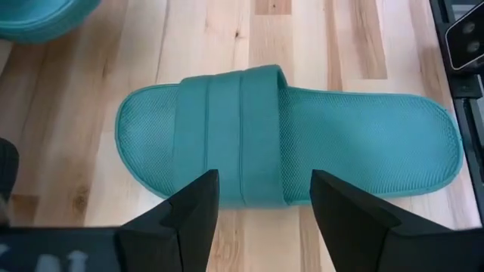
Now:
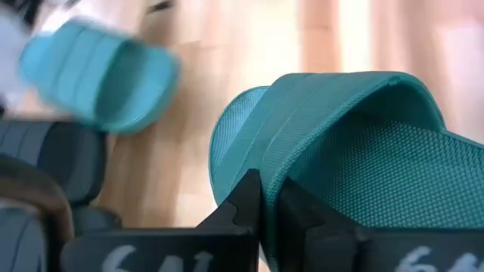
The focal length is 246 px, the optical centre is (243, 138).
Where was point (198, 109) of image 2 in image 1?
[132, 38]
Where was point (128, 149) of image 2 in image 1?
[26, 82]
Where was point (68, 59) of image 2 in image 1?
out of view
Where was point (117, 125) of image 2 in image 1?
[12, 25]
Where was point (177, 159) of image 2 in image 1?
[101, 94]
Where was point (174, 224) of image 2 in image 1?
[95, 170]
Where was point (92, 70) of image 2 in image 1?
out of view
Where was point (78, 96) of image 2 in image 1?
out of view
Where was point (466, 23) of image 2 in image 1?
out of view
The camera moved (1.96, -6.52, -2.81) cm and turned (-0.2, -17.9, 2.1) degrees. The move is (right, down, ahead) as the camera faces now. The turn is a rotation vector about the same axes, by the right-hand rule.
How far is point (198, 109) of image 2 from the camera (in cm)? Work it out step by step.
In image 1: (132, 38)
Lens distortion: small
Corrected for the turn = (132, 38) rotated by (0.2, 17.9, -2.1) degrees = (212, 48)
Shift in y = 48 - 109 = -61 px
Pixels from centre = 48 - 138 = -90 px
Depth = (focal length * move down - pixels from centre * move ahead) / shift = (246 * (-6.52) - (-90) * (-2.81)) / (-61) = (-1603.92 - 252.9) / (-61) = -1856.82 / (-61) = 30.4 cm
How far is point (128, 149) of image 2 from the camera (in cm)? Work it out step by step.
In image 1: (26, 82)
Lens distortion: small
Corrected for the turn = (26, 82) rotated by (0.2, 17.9, -2.1) degrees = (134, 97)
Shift in y = 97 - 149 = -52 px
Pixels from centre = 97 - 138 = -41 px
Depth = (focal length * move down - pixels from centre * move ahead) / shift = (246 * (-6.52) - (-41) * (-2.81)) / (-52) = (-1603.92 - 115.21) / (-52) = -1719.13 / (-52) = 33.1 cm
